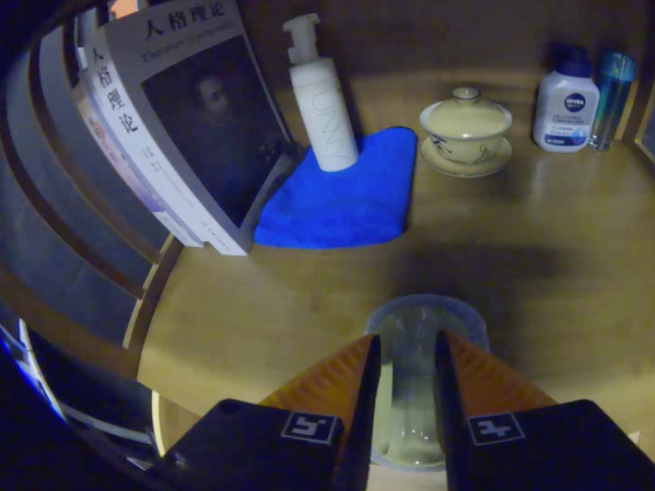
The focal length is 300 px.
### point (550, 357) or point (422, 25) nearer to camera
Point (550, 357).

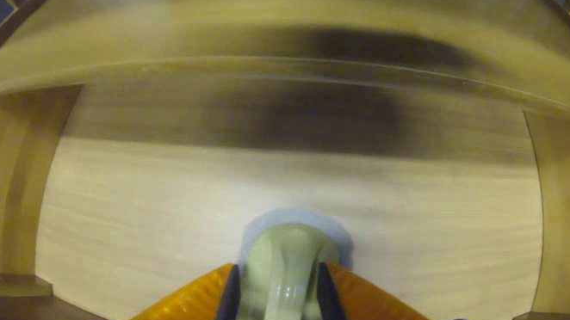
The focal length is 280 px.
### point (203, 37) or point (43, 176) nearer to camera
Point (203, 37).

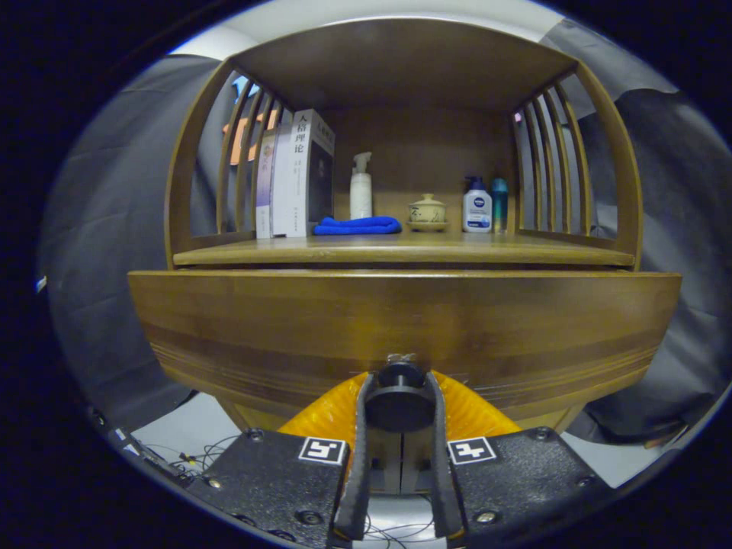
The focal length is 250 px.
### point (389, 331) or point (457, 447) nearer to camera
Point (457, 447).

